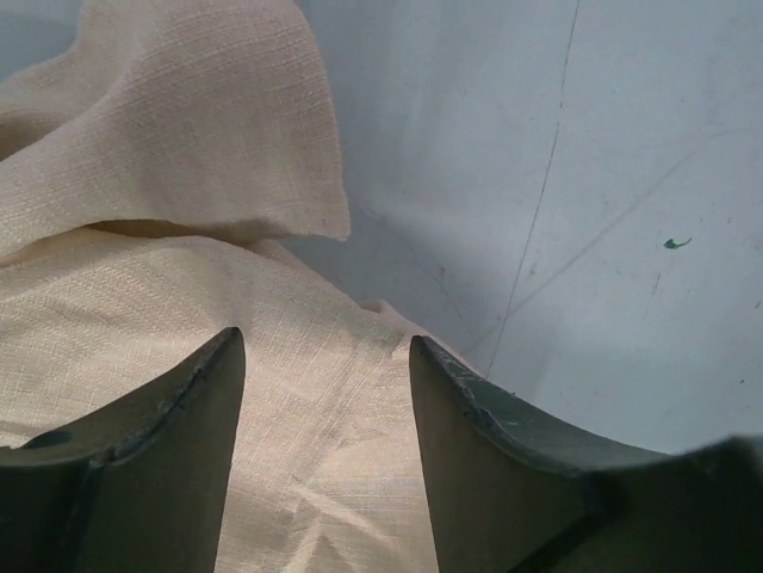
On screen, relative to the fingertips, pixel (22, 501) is lower.
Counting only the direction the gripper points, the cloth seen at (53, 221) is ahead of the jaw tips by 1 centimeter.
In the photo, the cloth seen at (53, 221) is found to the left of the gripper.
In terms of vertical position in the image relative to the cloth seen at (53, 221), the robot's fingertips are further down.
